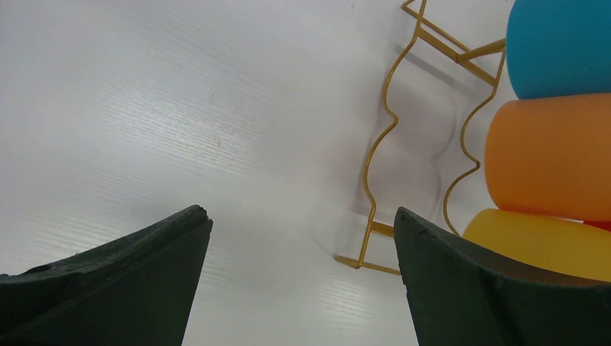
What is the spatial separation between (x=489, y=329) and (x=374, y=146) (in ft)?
1.109

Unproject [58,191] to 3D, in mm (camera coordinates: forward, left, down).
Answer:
(266, 216, 13)

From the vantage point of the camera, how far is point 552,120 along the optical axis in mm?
190

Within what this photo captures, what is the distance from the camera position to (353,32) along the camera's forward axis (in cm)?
38.1

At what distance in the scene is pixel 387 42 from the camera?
0.401m

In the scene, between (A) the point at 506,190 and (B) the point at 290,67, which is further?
(B) the point at 290,67

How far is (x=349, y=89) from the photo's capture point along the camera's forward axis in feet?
1.248

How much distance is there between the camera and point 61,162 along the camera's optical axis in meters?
0.266

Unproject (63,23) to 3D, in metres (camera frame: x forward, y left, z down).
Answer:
(0.264, 0.210, -0.131)

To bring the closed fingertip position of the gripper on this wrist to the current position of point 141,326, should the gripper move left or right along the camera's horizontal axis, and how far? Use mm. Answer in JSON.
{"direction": "left", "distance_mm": 45}

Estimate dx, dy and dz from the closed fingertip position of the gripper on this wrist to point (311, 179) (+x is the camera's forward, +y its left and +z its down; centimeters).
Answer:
(21.4, -0.7, -1.4)

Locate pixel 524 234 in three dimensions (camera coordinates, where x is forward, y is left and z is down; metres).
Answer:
(0.192, -0.133, 0.036)

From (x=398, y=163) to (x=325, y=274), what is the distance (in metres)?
0.171

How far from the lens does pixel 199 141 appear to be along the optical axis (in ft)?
1.022

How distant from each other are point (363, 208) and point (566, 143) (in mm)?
237

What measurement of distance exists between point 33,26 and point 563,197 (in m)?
0.409

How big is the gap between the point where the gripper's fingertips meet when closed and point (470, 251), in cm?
7.8

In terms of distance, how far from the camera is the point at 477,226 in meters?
0.219

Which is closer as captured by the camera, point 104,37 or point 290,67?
point 104,37

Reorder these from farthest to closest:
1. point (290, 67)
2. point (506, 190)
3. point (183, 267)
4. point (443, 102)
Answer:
1. point (443, 102)
2. point (290, 67)
3. point (506, 190)
4. point (183, 267)

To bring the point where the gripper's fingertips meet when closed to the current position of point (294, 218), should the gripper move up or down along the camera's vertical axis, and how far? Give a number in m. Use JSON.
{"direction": "down", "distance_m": 0.031}

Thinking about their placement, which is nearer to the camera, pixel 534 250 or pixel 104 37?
pixel 534 250

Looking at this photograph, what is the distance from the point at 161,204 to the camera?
29.9 cm

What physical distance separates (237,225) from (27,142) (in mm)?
191

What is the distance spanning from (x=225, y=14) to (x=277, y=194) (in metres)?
0.194

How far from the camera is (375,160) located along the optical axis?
40.0 centimetres

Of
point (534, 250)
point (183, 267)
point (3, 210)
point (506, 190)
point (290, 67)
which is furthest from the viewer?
point (290, 67)
